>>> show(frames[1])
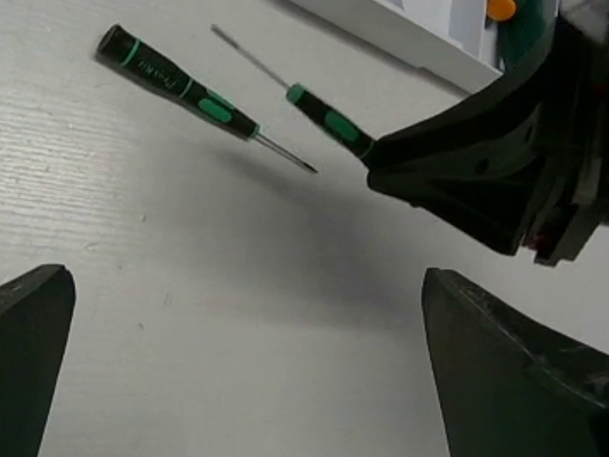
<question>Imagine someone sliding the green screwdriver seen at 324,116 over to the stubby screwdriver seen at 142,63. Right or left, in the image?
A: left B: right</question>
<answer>A</answer>
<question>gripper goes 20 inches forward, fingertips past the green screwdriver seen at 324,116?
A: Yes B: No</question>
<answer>A</answer>
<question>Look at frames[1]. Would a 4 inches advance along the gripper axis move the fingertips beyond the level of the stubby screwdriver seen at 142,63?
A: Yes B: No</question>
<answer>B</answer>
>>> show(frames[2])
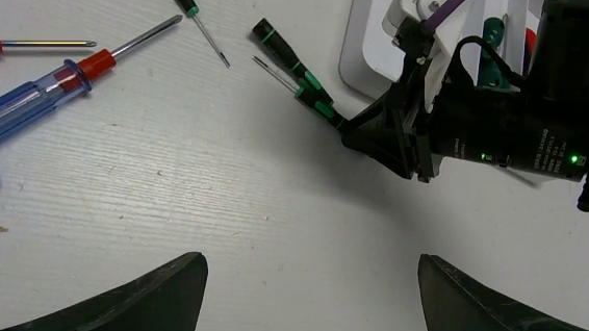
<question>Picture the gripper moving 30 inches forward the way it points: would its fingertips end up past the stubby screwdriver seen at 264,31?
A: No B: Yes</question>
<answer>B</answer>
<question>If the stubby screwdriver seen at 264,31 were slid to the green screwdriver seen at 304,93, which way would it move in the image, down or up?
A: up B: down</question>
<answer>B</answer>
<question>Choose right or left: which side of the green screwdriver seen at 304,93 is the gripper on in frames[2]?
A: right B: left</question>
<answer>A</answer>
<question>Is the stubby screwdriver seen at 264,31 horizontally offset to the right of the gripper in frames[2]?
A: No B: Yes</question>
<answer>A</answer>
